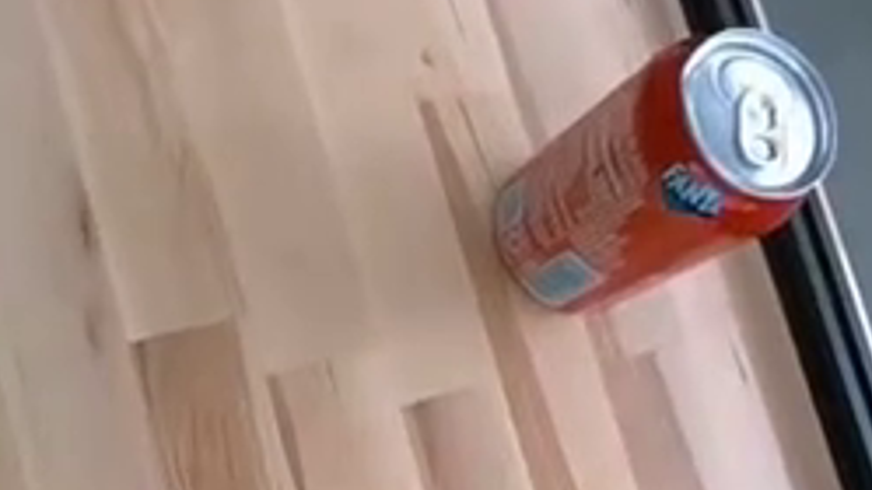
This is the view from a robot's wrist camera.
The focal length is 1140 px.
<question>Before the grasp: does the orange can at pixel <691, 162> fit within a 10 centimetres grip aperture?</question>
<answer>Yes.</answer>
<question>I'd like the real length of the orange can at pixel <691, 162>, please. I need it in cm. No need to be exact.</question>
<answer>12</answer>
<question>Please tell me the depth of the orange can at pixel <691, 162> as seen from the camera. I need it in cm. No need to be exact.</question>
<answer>33</answer>
